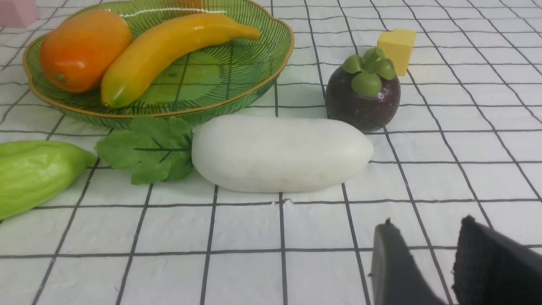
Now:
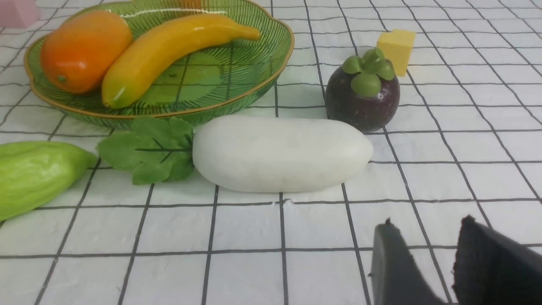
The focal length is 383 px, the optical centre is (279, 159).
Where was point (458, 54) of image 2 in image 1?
[459, 53]
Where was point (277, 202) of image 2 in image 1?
[276, 202]
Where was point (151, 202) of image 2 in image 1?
[150, 202]
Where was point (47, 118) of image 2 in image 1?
[46, 117]
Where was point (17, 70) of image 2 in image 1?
[16, 70]
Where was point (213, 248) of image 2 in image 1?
[212, 248]
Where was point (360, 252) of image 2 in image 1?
[361, 253]
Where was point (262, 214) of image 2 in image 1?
[261, 214]
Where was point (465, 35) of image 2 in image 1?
[466, 34]
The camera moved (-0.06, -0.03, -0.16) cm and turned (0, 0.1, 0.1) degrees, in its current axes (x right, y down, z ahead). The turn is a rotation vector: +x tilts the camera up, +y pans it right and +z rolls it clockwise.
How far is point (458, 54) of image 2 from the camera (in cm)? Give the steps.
In image 1: (459, 53)
Lens distortion: small
With the camera's turn undone = (459, 53) rotated by (0, -0.1, -0.1) degrees = (458, 53)
Shift in y = 53 − 54 = -1 px, too small to triangulate
Estimated depth ≈ 45.1 cm
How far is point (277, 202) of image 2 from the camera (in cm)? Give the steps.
In image 1: (276, 202)
Lens distortion: small
With the camera's turn undone = (276, 202) rotated by (0, -0.1, -0.1) degrees = (275, 202)
Shift in x = 275 − 277 = -2 px, too small to triangulate
Estimated depth ≈ 28.1 cm
